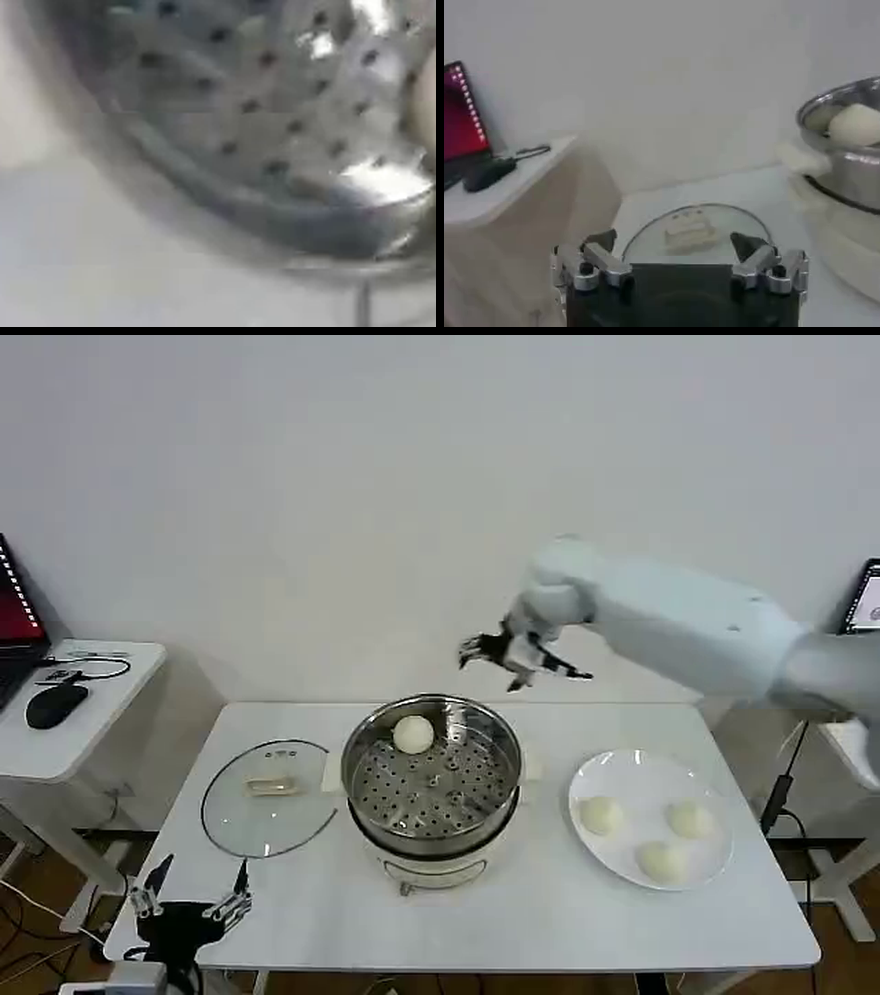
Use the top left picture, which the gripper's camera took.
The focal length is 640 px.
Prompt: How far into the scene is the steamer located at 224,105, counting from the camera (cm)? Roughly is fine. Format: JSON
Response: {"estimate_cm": 30}

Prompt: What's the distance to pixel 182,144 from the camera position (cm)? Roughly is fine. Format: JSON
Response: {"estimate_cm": 30}

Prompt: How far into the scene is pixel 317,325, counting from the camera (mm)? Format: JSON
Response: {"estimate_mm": 514}

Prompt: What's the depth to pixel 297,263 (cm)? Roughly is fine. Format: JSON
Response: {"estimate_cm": 26}

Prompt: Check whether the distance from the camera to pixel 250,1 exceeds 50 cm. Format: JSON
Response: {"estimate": false}

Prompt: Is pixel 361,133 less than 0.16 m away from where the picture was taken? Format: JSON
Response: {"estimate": false}

